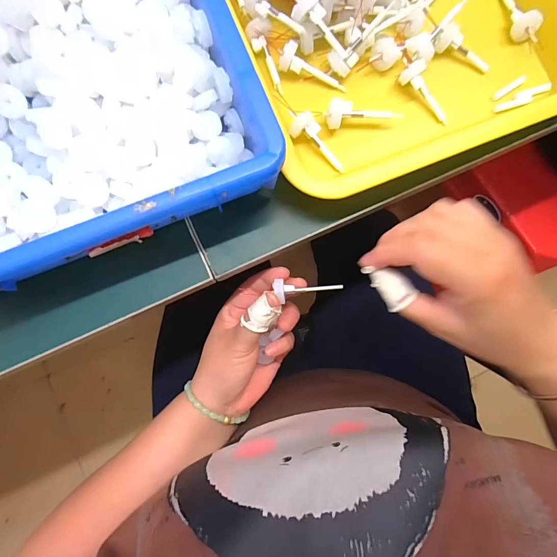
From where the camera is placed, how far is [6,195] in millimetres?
222

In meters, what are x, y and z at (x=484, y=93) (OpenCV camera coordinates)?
(0.168, -0.150, 0.277)

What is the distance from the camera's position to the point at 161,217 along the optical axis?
197mm

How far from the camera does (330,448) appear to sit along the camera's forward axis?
0.23m

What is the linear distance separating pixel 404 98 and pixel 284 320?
0.20m

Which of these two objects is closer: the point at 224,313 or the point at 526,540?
the point at 526,540

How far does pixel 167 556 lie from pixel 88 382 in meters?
0.86

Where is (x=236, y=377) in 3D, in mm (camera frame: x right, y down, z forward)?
(-35, 82, 284)

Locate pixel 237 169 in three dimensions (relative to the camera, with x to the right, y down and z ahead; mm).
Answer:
(-24, -64, 198)

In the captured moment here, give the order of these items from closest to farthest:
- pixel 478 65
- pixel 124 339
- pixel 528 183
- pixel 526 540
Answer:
pixel 526 540, pixel 478 65, pixel 528 183, pixel 124 339

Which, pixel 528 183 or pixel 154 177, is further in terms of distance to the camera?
pixel 528 183

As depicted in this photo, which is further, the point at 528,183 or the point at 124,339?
the point at 124,339

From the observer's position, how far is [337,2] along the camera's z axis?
0.25m

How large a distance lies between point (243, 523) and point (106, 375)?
2.794ft

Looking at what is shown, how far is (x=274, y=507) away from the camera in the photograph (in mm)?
199

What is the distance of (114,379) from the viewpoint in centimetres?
91.8

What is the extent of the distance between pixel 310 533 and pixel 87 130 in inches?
11.27

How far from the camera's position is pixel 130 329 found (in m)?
0.91

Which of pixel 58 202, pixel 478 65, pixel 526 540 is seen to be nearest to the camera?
pixel 526 540

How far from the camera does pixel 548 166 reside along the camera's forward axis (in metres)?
0.55

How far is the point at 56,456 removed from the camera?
914 millimetres

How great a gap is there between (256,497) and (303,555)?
0.125 feet

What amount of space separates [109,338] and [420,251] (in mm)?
893
